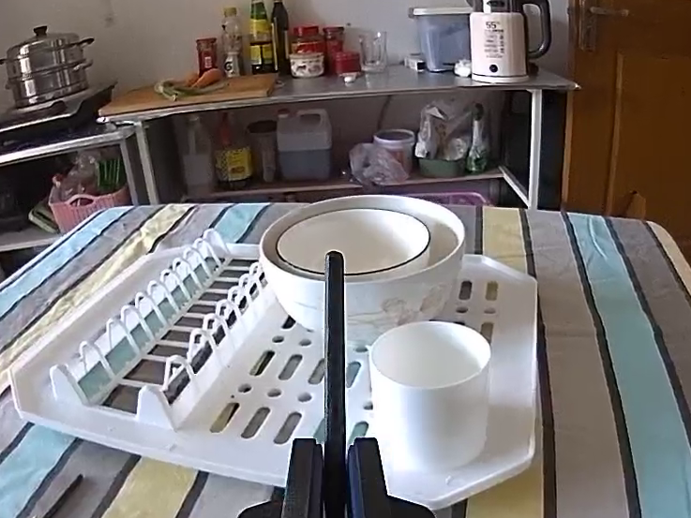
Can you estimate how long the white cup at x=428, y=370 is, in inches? 3.5
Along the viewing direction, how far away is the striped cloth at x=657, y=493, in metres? 0.291
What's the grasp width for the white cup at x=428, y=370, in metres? 0.062
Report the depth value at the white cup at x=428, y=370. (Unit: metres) 0.331
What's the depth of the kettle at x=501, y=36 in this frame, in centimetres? 122.4
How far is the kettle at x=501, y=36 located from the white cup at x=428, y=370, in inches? 46.7
